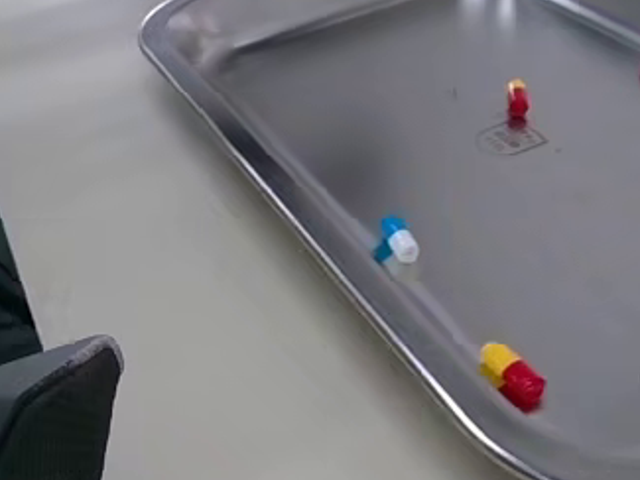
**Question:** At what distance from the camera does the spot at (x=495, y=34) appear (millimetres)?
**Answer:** 354 millimetres.

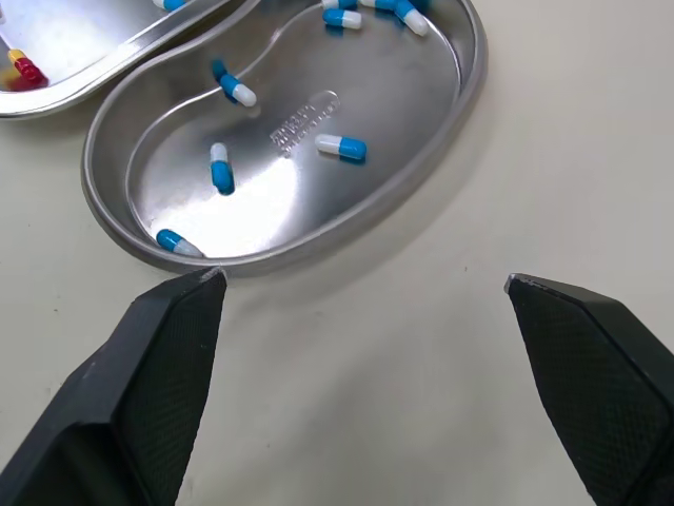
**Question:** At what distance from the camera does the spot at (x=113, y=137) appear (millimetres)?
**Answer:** 167 millimetres.

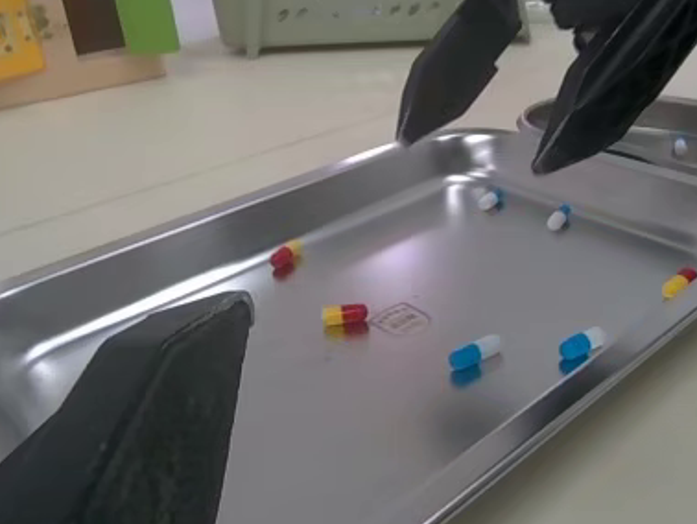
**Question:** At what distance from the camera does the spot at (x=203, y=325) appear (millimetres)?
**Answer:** 86 millimetres.

